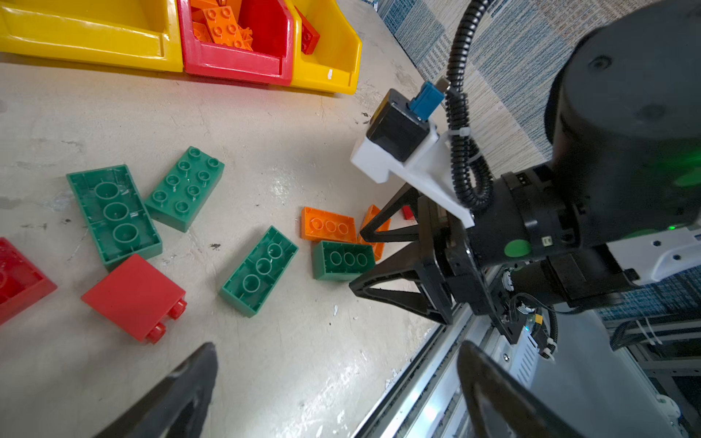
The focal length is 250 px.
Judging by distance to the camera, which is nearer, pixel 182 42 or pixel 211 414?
pixel 211 414

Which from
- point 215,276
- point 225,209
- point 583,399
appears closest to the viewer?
point 215,276

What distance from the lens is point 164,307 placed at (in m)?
0.15

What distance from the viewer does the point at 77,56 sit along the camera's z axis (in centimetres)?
19.3

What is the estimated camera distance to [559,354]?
41.6cm

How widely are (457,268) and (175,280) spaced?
7.84 inches

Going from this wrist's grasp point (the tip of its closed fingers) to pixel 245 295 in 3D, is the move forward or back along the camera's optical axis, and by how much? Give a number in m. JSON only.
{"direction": "forward", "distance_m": 0.096}

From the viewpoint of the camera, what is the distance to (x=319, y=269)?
0.776ft

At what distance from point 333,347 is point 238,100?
10.83 inches

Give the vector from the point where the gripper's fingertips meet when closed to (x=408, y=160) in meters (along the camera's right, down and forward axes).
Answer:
(0.045, -0.081, 0.060)

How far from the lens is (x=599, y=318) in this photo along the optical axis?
1.888 feet

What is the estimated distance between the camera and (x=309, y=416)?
19.0 cm

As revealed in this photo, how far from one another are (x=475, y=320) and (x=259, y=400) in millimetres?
305

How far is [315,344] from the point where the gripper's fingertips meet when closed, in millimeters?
137

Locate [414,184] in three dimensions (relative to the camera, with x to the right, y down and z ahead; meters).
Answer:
(0.051, -0.017, 0.160)

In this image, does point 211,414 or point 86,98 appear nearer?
point 211,414

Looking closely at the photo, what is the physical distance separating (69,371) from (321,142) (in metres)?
0.30

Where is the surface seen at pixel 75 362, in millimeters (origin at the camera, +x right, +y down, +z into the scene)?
(-151, 82, 141)

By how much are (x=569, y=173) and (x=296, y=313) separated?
20.9 cm

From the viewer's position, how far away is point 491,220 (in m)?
0.16

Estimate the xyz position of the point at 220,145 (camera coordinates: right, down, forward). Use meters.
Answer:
(-0.120, -0.064, 0.255)

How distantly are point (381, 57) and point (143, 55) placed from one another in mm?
523

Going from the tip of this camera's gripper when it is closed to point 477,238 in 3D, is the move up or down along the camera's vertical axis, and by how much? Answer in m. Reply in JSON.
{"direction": "up", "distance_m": 0.034}

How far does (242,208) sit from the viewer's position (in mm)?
237

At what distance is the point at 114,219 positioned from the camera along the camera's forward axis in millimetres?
162

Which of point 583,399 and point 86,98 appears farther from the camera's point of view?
point 583,399

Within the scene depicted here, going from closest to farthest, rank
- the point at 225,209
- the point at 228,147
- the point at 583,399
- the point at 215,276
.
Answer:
the point at 215,276 < the point at 225,209 < the point at 228,147 < the point at 583,399
